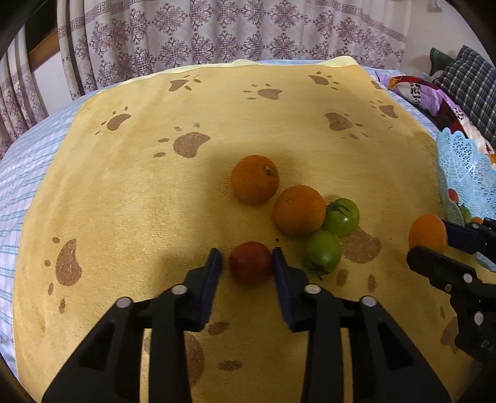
- A crop window is centered on the red fruit @ (250, 260). To re-center it on the green fruit @ (341, 220), which way should it slide, left or right?
- right
- Suppose I flip the picture like a mirror. Where does the red fruit @ (250, 260) land relative to the green fruit @ (341, 220): right or left?
- right
